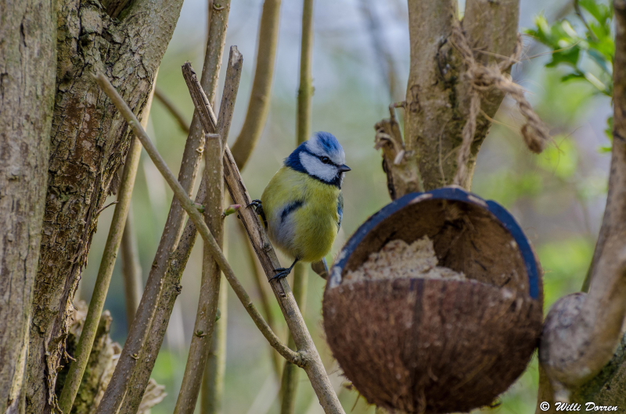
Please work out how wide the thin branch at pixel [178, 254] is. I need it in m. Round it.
0.01 m.
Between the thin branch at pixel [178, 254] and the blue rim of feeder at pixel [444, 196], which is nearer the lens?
The blue rim of feeder.
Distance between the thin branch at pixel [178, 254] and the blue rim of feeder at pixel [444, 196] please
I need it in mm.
161 mm.
